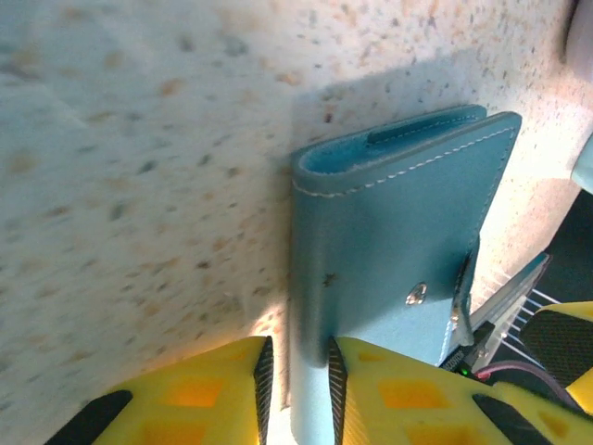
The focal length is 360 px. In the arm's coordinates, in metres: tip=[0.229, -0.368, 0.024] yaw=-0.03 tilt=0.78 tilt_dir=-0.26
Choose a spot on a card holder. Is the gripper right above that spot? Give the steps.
Card holder: pixel (398, 222)
Where the gripper would land: (301, 354)
Error right in the image ≈ 0.026 m
Error up in the image ≈ 0.033 m
Image right, in the arm's axes = (cos(yaw), sin(yaw)) = (cos(-0.03), sin(-0.03)) = (1.000, -0.030)
Image up, in the arm's axes = (-sin(yaw), cos(yaw)) = (0.030, 1.000)
Move = error right × image right + error up × image up = 0.026 × (1.000, -0.030) + 0.033 × (0.030, 1.000) = (0.027, 0.032) m
New position = tip + move = (0.229, -0.368) + (0.027, 0.032) = (0.256, -0.336) m
Length of the move = √(0.027² + 0.032²) = 0.042 m
Lined up (within 0.02 m)? 0.042 ≥ 0.02, so no
